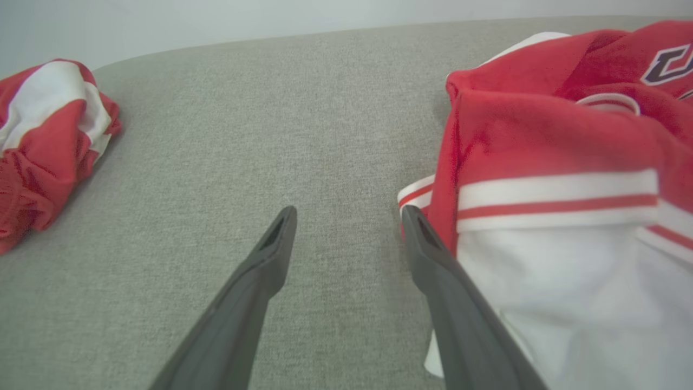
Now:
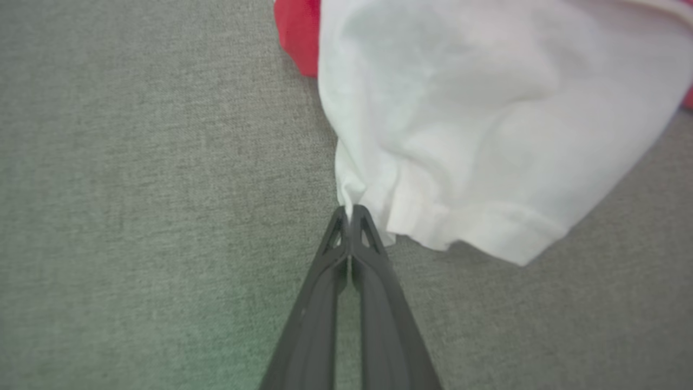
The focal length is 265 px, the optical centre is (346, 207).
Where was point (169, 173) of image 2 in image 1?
[307, 355]
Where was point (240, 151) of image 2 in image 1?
[366, 340]
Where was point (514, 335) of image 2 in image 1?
out of view
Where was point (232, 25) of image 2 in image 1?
[355, 210]
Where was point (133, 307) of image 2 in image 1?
out of view
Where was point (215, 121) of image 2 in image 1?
[345, 307]
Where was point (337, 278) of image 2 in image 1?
on the gripper
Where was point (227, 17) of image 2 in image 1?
[350, 202]
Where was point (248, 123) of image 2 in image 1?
[372, 312]
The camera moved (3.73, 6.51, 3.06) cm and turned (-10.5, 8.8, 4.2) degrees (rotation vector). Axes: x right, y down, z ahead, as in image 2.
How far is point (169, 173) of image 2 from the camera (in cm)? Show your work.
Match in image 1: (307, 355)
Lens distortion: small
With the camera's turn undone = (307, 355) rotated by (10.5, -8.8, -4.2) degrees = (278, 304)
Parallax in y = 304 - 173 = 131 px
Pixels from centre = 304 - 207 = 97 px
Depth = (focal length · move down - pixels from centre · move ahead) / parallax = (265 · 6.51 - 97 · 3.06) / 131 = (1725.15 - 296.82) / 131 = 1428.33 / 131 = 10.9 cm
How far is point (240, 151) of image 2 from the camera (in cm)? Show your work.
Match in image 1: (366, 340)
Lens distortion: small
With the camera's turn undone = (366, 340) rotated by (10.5, -8.8, -4.2) degrees = (332, 283)
Parallax in y = 283 - 151 = 132 px
Pixels from centre = 283 - 207 = 76 px
Depth = (focal length · move down - pixels from centre · move ahead) / parallax = (265 · 6.51 - 76 · 3.06) / 132 = (1725.15 - 232.56) / 132 = 1492.59 / 132 = 11.3 cm
